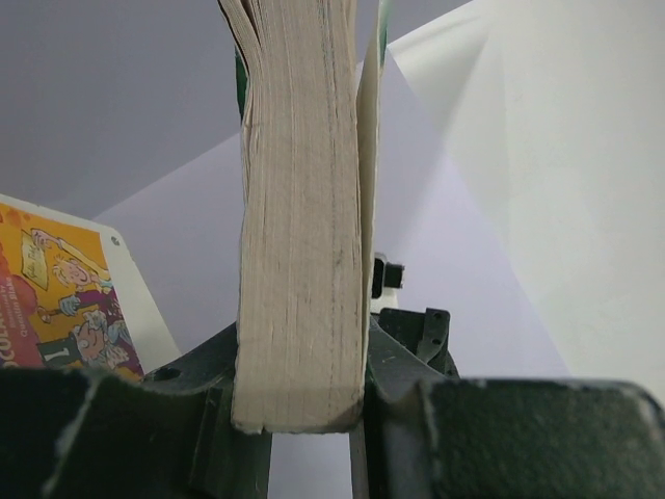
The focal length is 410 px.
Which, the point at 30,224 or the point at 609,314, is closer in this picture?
the point at 30,224

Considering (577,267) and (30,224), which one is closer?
(30,224)

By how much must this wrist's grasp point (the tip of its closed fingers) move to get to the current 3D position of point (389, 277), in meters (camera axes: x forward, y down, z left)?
(0.250, 0.007, -0.063)

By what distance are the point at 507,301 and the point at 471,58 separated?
22.73 inches

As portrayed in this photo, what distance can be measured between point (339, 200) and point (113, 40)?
1.837 ft

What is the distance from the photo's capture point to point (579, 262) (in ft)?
3.05

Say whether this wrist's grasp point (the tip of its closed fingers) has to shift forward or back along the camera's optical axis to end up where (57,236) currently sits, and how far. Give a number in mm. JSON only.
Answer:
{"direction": "forward", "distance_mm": 115}

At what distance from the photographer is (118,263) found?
0.43m

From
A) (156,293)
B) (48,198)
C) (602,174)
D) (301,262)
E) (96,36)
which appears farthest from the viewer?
(602,174)

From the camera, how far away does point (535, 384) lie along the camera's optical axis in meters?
0.03

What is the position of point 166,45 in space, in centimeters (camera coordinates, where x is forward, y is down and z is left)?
(55.2, -28.4, 22.5)

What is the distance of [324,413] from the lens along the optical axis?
0.07m

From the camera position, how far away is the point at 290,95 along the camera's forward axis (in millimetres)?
82

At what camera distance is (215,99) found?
0.73m

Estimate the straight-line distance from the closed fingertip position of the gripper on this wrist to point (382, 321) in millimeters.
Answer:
237

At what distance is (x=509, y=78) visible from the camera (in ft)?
3.14

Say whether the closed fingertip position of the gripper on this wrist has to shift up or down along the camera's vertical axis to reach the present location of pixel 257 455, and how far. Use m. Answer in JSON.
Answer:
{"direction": "down", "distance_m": 0.030}

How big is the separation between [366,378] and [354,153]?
0.04 metres

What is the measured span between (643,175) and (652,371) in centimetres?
45.1

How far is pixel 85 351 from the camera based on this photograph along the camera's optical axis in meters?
0.25

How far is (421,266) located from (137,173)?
0.62 meters

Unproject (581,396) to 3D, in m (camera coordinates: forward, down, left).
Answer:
(0.033, 0.012, -0.020)

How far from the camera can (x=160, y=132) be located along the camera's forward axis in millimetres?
732

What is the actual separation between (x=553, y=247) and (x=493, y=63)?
45.7 cm

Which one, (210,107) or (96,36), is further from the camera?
(210,107)

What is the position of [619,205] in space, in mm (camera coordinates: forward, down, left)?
(933, -109, -670)

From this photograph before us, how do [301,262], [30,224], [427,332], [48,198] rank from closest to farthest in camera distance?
[301,262] → [30,224] → [427,332] → [48,198]
